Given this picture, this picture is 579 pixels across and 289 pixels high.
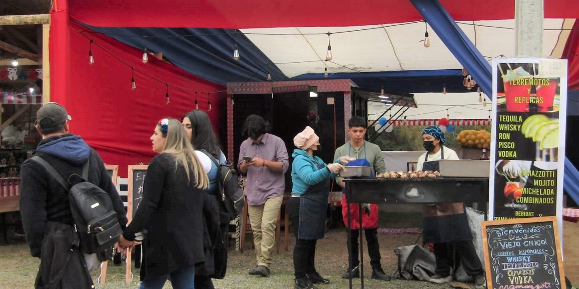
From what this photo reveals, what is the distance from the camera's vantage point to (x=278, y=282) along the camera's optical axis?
5.12m

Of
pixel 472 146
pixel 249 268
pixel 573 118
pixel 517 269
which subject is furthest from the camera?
pixel 573 118

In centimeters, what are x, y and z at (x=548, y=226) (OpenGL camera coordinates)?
(178, -56, -367)

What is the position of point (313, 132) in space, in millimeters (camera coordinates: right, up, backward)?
(215, 113, -4824)

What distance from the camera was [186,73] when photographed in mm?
7469

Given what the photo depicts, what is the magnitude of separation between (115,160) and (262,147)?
168 cm

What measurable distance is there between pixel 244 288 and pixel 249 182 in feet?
4.03

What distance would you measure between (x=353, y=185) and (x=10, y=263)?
4.09m

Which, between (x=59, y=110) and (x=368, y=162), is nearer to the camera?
(x=59, y=110)

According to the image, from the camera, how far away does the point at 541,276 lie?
3.68 metres

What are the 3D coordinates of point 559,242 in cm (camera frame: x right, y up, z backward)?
(186, -68, -367)

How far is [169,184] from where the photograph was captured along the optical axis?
2965 mm

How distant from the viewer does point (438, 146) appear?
5.17m

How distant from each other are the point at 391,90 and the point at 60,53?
6775 mm

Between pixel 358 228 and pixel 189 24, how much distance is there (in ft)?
8.57

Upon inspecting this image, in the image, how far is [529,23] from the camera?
3.62 m

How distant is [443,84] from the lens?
34.3ft

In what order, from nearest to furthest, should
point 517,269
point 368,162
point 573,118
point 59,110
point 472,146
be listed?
1. point 59,110
2. point 517,269
3. point 368,162
4. point 472,146
5. point 573,118

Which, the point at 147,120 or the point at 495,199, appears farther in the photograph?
the point at 147,120

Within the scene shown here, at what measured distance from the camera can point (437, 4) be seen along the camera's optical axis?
15.0 feet

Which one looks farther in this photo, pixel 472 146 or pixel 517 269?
pixel 472 146

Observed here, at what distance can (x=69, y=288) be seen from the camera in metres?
2.80

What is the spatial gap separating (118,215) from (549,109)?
9.42 ft
